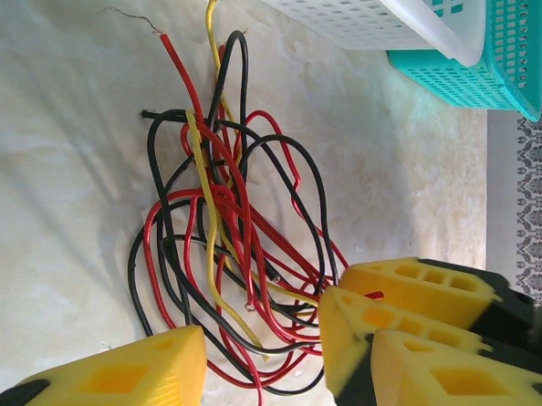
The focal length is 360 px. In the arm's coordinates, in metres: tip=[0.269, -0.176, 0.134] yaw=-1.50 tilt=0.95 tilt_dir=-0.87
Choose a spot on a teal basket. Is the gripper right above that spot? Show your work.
Teal basket: at (504, 81)
Where the gripper would land: (102, 291)
Gap right in the picture ≈ 0.295 m
Gap up in the picture ≈ 0.166 m
Picture right, in the arm's axes = (cos(yaw), sin(yaw)) = (cos(-1.50), sin(-1.50)) = (0.071, -0.997)
Picture up, in the arm's axes = (-sin(yaw), cos(yaw)) = (0.997, 0.071)
Move = gap right * picture right + gap up * picture up = 0.295 * (0.071, -0.997) + 0.166 * (0.997, 0.071) = (0.186, -0.282) m
Goal = tip + move = (0.269, -0.176) + (0.186, -0.282) = (0.455, -0.458) m
Length of the move = sqrt(0.186^2 + (-0.282)^2) = 0.338 m
Lined up (within 0.02 m)? 0.338 >= 0.02, so no
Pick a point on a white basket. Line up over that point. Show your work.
White basket: at (358, 20)
Where the gripper would land: (102, 291)
Gap right in the picture ≈ 0.133 m
Gap up in the picture ≈ 0.170 m
Picture right, in the arm's axes = (cos(yaw), sin(yaw)) = (cos(-1.50), sin(-1.50)) = (0.071, -0.997)
Picture up, in the arm's axes = (-sin(yaw), cos(yaw)) = (0.997, 0.071)
Move = gap right * picture right + gap up * picture up = 0.133 * (0.071, -0.997) + 0.170 * (0.997, 0.071) = (0.179, -0.121) m
Goal = tip + move = (0.269, -0.176) + (0.179, -0.121) = (0.448, -0.297) m
Length of the move = sqrt(0.179^2 + (-0.121)^2) = 0.216 m
Lined up before the move (within 0.02 m)? 0.216 >= 0.02, so no
